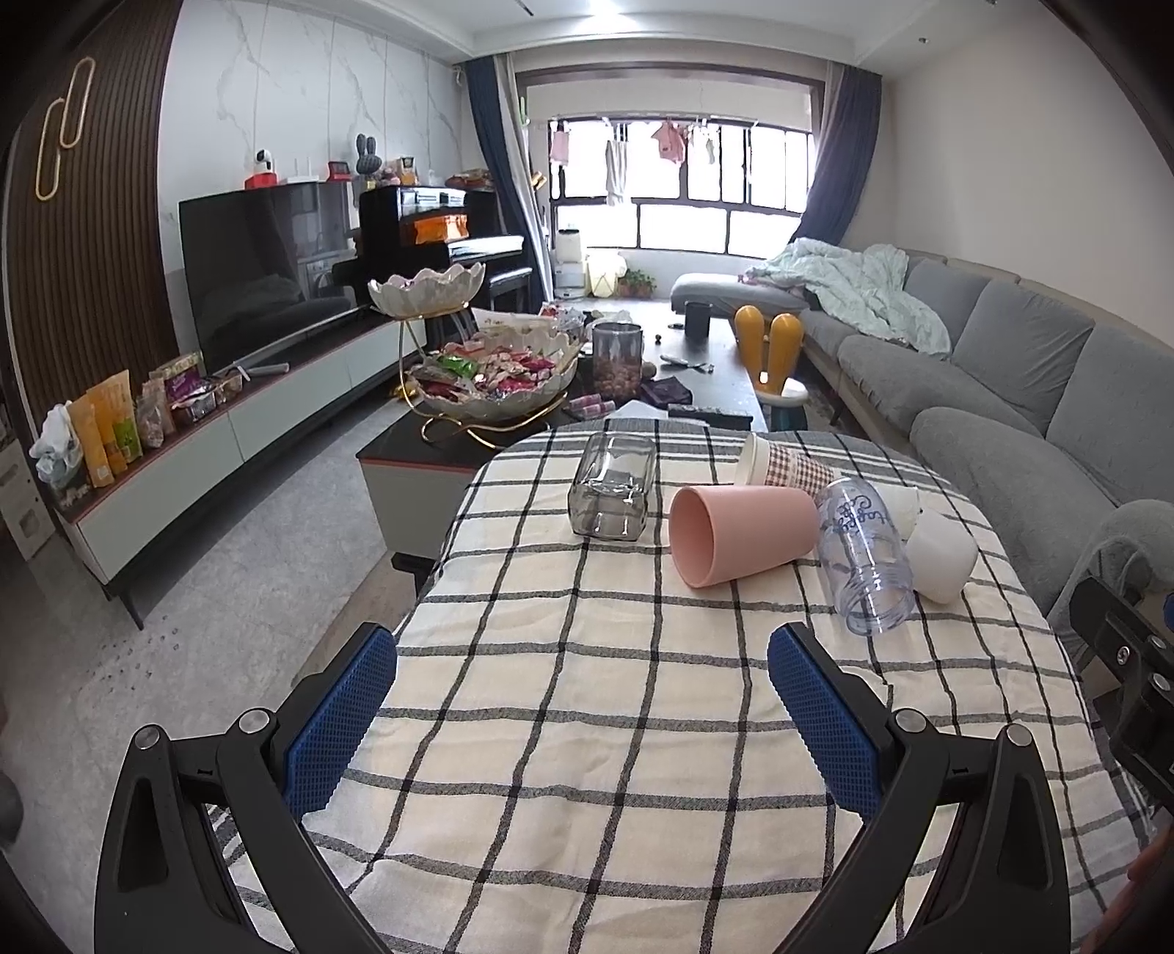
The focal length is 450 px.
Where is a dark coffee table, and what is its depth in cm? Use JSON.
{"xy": [705, 375], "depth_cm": 100.2}
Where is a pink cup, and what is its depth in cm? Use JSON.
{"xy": [742, 533], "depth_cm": 29.6}
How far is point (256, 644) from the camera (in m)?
0.830
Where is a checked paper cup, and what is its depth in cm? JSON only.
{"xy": [786, 463], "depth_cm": 36.5}
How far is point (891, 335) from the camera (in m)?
1.486
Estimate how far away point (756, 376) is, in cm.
134.7
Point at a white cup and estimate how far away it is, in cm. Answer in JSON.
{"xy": [943, 555], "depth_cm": 26.9}
